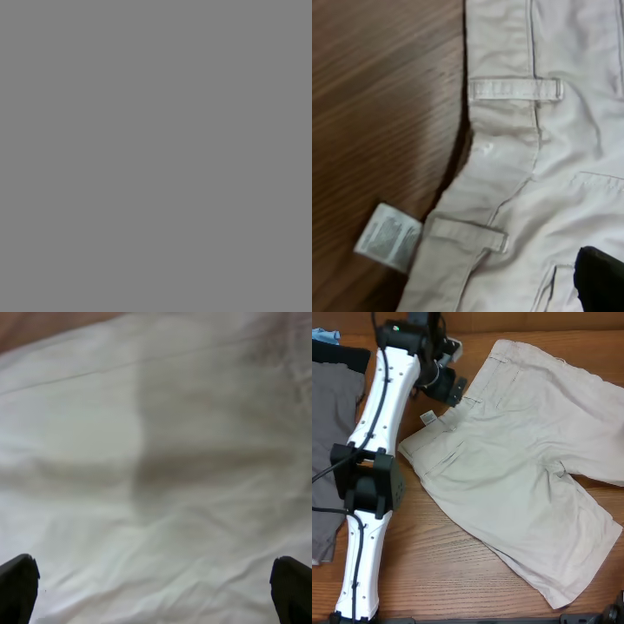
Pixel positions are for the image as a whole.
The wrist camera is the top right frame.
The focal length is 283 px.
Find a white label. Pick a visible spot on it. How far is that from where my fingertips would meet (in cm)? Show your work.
Where the fingertips would meet: pixel (441, 256), depth ≈ 9.5 cm
White label: pixel (388, 236), depth ≈ 19.2 cm
Ahead = object depth - fingertip depth = 19.2 - 9.5 = 9.7 cm
Right of the fingertips ≈ -3.7 cm
Down from the fingertips ≈ 2.0 cm
Total distance = √(ahead² + right² + down²) = √(9.7² + (-3.7)² + 2.0²) = 10.6 cm
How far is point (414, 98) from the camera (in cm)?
17.9
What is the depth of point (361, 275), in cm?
19.5
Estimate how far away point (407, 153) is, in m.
0.184
